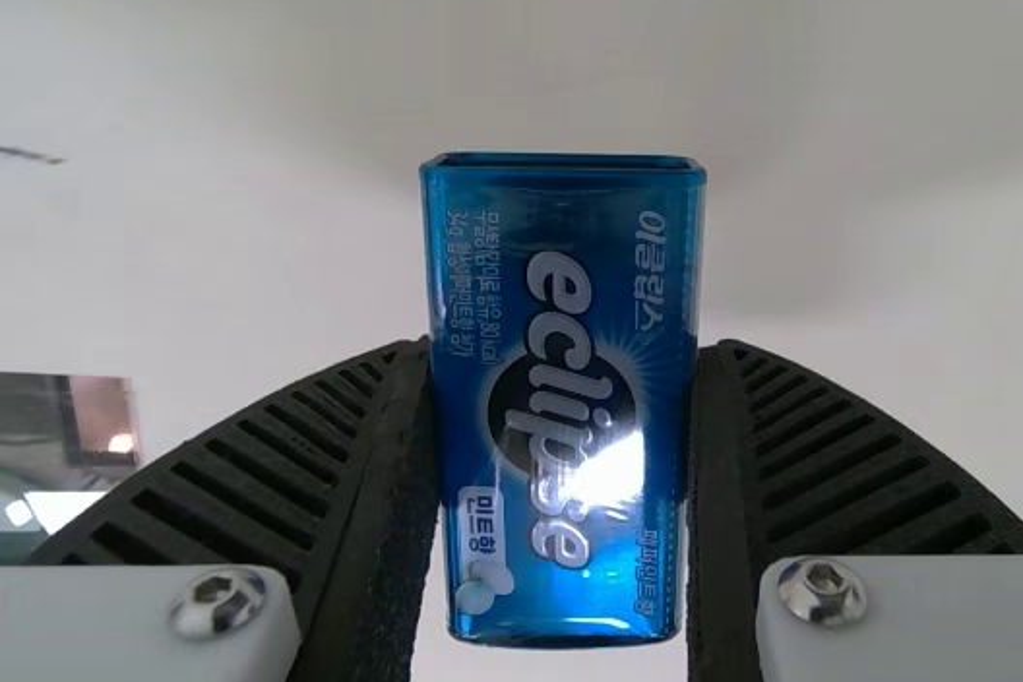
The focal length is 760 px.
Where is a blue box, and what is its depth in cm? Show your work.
Pixel: (562, 256)
Edge pixels: (554, 646), (563, 156)
Span in pixels = sqrt((563 - 554)**2 + (646 - 156)**2) = 490 px
True span ~ 7.2 cm
Distance = focal length * true span / span in pixels = 760 * 7.2 / 490 = 11.2 cm
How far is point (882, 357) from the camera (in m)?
0.191
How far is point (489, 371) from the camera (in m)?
0.106
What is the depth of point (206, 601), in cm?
6.1
